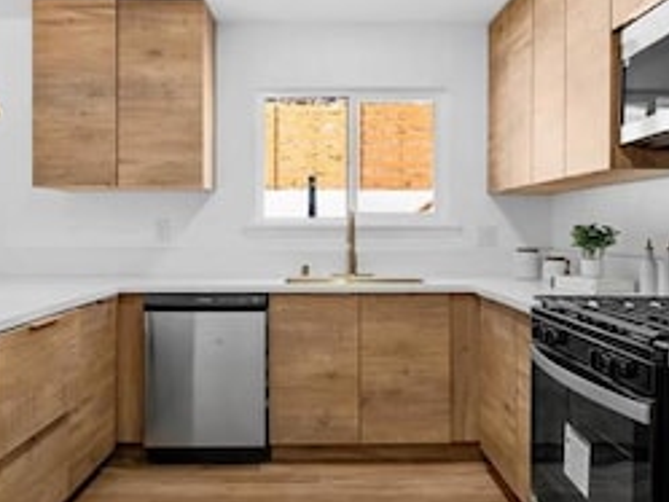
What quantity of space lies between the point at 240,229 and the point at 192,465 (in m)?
1.34

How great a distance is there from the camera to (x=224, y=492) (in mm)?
3334

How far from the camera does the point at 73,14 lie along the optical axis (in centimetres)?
388

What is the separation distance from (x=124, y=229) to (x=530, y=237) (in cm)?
229

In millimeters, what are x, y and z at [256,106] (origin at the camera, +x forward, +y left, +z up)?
(4419, 440, 818)

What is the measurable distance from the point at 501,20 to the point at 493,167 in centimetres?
78

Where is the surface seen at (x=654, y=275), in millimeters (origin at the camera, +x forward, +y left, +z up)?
(2922, -1183, -88)

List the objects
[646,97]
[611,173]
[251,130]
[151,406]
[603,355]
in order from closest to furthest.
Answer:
[603,355], [646,97], [611,173], [151,406], [251,130]

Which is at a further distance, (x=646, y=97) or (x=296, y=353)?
(x=296, y=353)

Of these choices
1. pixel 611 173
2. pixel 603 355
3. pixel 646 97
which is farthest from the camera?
pixel 611 173

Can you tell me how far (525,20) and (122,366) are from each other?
250 centimetres

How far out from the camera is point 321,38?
4419mm

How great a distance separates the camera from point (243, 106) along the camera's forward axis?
440 cm

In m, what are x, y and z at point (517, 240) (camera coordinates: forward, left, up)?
(4.45, -1.03, 0.06)

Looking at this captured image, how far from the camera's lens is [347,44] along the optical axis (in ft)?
14.6

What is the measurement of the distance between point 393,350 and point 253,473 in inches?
34.0

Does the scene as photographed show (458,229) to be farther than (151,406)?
Yes

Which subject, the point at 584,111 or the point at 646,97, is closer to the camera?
the point at 646,97

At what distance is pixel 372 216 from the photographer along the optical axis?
176 inches

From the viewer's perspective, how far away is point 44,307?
2.71 meters

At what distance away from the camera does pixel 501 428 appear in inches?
130

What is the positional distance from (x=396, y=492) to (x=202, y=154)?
1.86 m

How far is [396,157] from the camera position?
451 cm
